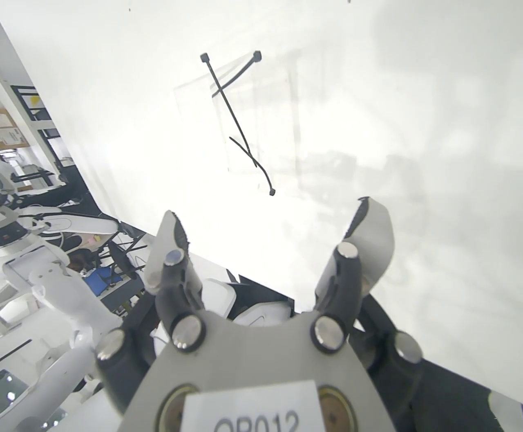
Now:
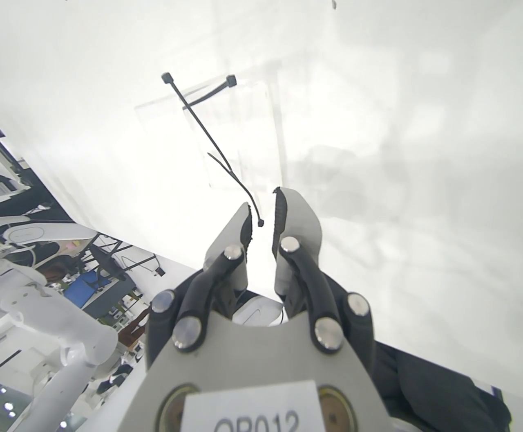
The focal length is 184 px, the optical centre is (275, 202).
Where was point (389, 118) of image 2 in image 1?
[397, 96]
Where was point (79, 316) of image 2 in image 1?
[92, 300]
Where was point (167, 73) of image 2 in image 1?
[205, 53]
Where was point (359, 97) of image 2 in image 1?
[370, 78]
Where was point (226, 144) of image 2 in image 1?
[247, 129]
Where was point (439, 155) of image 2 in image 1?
[445, 130]
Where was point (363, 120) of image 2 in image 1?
[373, 99]
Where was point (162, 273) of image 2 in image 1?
hidden
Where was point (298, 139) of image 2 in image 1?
[313, 121]
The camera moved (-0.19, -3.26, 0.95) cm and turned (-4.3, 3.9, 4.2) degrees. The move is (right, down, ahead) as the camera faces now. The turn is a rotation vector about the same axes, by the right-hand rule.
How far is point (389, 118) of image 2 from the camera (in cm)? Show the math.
Same point in image 1: (397, 96)
Lens distortion: small
Corrected for the turn = (397, 96) rotated by (4.3, -3.9, -4.2) degrees = (377, 73)
Disparity in y = 73 − 118 = -45 px
Pixels from centre = 73 − 202 = -129 px
Depth = (focal length × move down − pixels from centre × move ahead) / disparity = (184 × (-3.26) − (-129) × 0.95) / (-45) = (-599.84 − (-122.55)) / (-45) = -477.29 / (-45) = 10.6 cm
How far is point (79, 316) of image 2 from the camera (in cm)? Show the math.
Same point in image 1: (92, 300)
Lens distortion: small
Corrected for the turn = (92, 300) rotated by (4.3, -3.9, -4.2) degrees = (81, 303)
Disparity in y = 303 − 316 = -13 px
Pixels from centre = 303 − 202 = 101 px
Depth = (focal length × move down − pixels from centre × move ahead) / disparity = (184 × (-3.26) − 101 × 0.95) / (-13) = (-599.84 − 95.95) / (-13) = -695.79 / (-13) = 53.5 cm
